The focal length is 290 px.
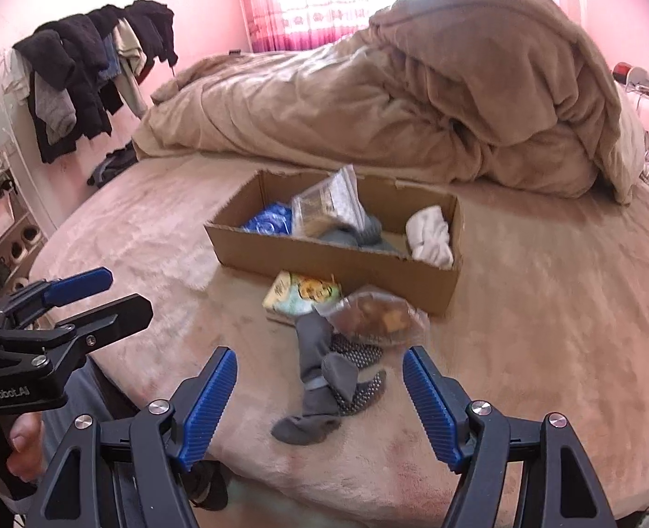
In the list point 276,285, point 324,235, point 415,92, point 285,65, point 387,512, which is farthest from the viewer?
point 285,65

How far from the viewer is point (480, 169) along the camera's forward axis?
0.421 meters

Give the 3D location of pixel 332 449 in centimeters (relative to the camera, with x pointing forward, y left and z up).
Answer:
(19.3, -0.7, -14.7)

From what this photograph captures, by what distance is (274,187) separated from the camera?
0.367m

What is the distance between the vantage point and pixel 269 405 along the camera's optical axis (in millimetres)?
222

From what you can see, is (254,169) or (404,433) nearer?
(404,433)

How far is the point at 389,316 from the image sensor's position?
21.4 centimetres

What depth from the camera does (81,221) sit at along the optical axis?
1.649ft

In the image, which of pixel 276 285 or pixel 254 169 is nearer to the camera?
pixel 276 285

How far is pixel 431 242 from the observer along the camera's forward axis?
26.5 centimetres

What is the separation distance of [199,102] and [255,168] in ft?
0.899

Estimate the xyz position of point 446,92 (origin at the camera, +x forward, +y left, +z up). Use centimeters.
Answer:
(36.3, -19.3, 27.2)

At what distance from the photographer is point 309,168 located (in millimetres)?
510

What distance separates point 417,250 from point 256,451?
0.791ft

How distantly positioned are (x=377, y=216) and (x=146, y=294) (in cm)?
30.9

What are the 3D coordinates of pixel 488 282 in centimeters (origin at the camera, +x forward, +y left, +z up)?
(28.2, -18.3, -1.9)

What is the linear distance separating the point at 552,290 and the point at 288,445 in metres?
0.329

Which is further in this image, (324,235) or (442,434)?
(324,235)

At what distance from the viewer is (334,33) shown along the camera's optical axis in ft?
6.708

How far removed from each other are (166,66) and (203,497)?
7.785 feet

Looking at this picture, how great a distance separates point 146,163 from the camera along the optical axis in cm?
69.5

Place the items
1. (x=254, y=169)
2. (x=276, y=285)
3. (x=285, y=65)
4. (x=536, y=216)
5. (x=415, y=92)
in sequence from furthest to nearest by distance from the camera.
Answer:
(x=285, y=65) → (x=254, y=169) → (x=415, y=92) → (x=536, y=216) → (x=276, y=285)

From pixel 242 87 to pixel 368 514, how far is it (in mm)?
737
